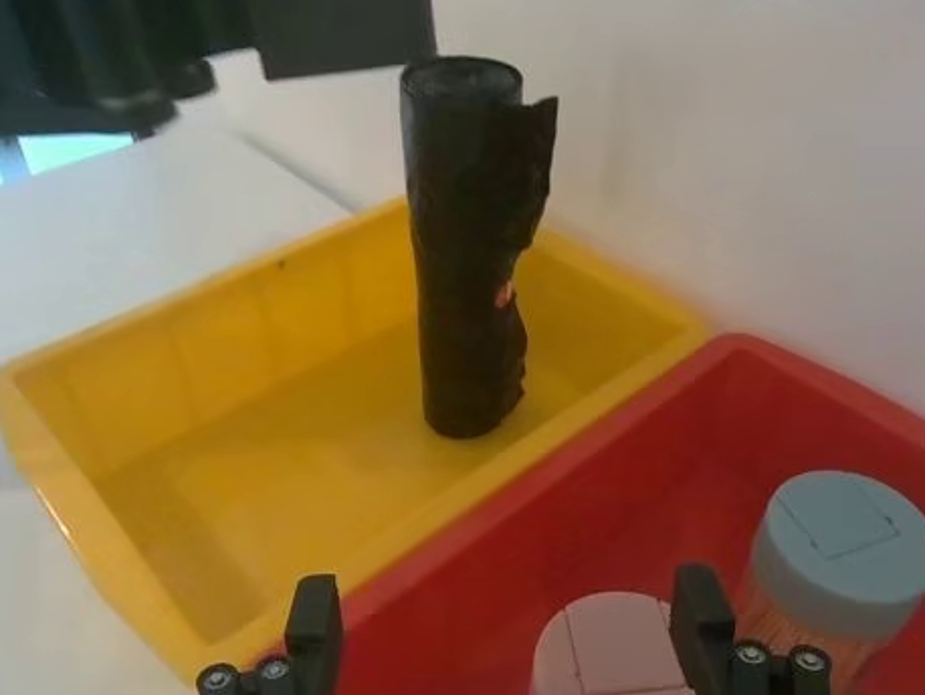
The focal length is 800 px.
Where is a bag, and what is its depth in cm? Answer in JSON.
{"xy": [469, 239], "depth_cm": 29.7}
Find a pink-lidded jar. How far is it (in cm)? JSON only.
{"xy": [614, 665], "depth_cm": 20.4}
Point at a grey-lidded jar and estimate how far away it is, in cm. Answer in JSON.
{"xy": [847, 544], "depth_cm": 23.0}
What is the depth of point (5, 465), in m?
0.370
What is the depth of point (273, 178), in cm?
56.1
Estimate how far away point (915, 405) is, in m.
0.298
